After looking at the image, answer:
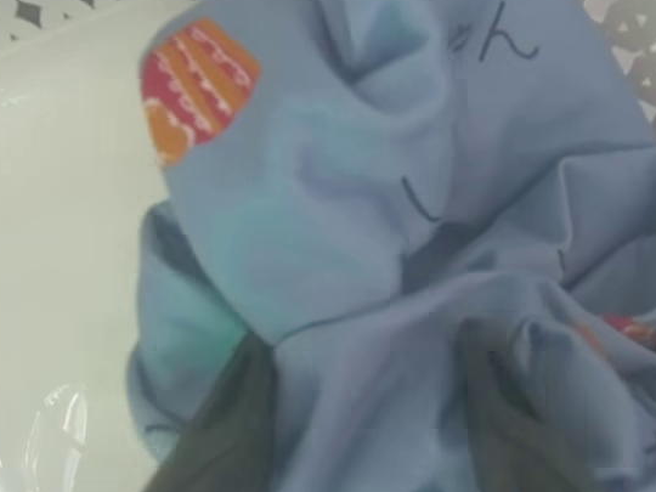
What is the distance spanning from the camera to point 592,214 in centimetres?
12.4

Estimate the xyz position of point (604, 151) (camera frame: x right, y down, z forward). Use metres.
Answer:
(0.061, -0.021, 0.126)

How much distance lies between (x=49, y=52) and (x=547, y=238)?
0.14 m

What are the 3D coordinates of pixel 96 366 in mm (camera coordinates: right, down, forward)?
(-67, 35, 178)

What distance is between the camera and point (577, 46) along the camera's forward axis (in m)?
0.12

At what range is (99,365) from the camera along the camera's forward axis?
0.586ft

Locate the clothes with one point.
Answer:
(402, 171)

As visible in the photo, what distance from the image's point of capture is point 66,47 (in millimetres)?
165

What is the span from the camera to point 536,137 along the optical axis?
0.12m

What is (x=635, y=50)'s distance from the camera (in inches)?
5.36

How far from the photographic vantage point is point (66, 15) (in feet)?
0.53

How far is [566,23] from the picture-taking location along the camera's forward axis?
0.403 feet
